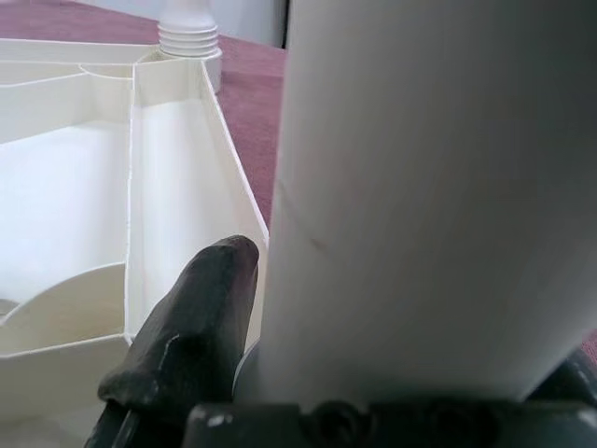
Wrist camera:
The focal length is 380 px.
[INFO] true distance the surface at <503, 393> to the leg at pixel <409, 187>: 4.9 centimeters
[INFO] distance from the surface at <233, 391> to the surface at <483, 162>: 5.9 centimeters
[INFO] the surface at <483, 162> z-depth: 5.1 centimeters
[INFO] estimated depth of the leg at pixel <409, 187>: 5.5 centimeters
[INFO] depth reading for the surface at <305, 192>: 6.5 centimeters
